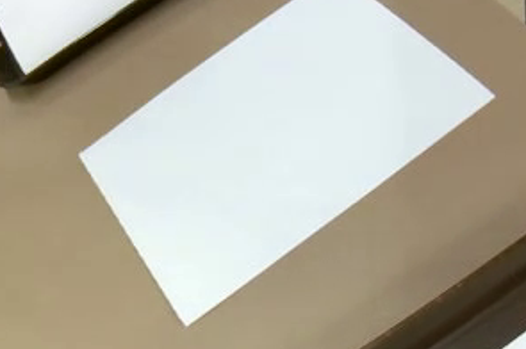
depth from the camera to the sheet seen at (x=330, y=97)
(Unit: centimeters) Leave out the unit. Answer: 52.0
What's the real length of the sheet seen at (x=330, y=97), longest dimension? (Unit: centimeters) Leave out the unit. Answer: 30.0
